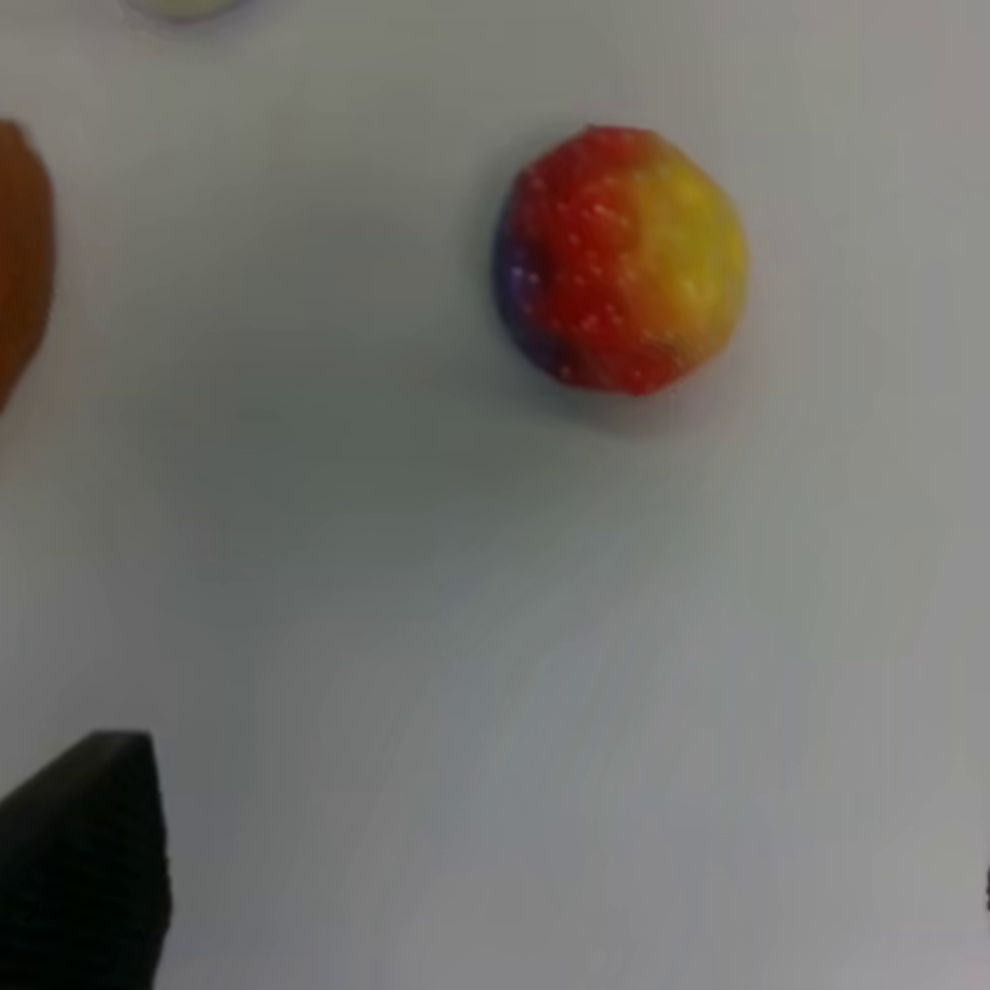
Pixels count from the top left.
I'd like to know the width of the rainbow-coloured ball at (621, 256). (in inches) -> 2.6 in.
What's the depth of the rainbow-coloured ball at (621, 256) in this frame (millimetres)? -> 306 mm.
